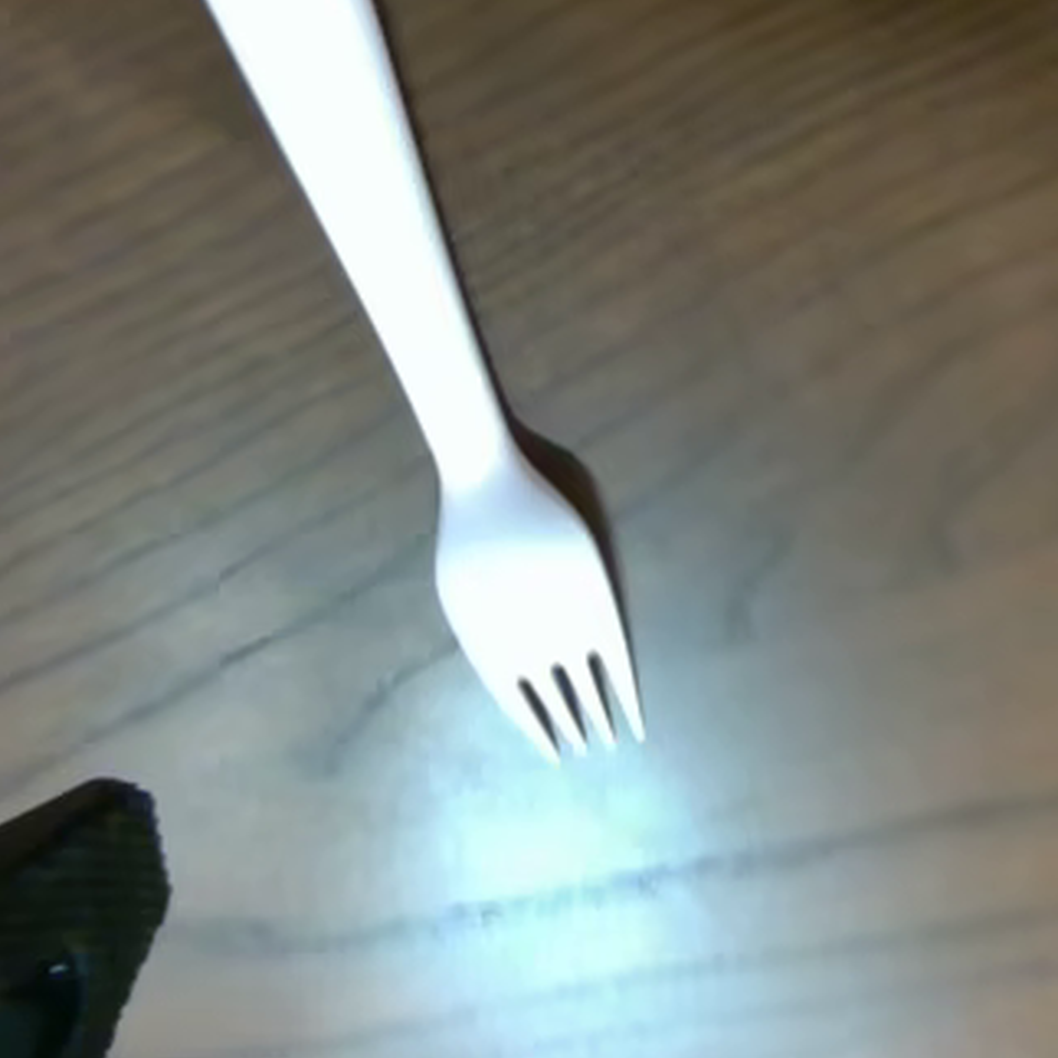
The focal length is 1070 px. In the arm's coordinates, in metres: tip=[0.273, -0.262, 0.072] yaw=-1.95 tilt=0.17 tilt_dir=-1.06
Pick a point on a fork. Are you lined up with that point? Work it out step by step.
Fork: at (525, 591)
Spot straight below the gripper: (578, 563)
Offset right in the image ~ -0.009 m
Offset up in the image ~ -0.005 m
Image right, in the arm's axes = (cos(yaw), sin(yaw)) = (cos(-1.95), sin(-1.95)) = (-0.370, -0.929)
Image up, in the arm's axes = (-sin(yaw), cos(yaw)) = (0.929, -0.370)
Move = offset right * image right + offset up * image up = -0.009 * (-0.370, -0.929) + (-0.005) * (0.929, -0.370) = (-0.001, 0.010) m
Goal = tip + move = (0.273, -0.262) + (-0.001, 0.010) = (0.272, -0.252) m
Distance to move = sqrt((-0.001)**2 + 0.010**2) = 0.010 m
Lined up (within 0.02 m)? 0.010 < 0.02, so yes
